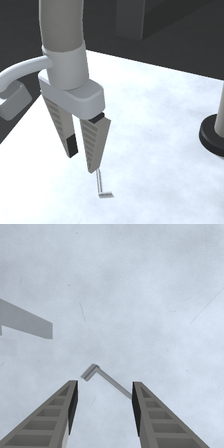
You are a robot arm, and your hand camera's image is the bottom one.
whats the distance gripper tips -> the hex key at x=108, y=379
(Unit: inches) 2.9 inches
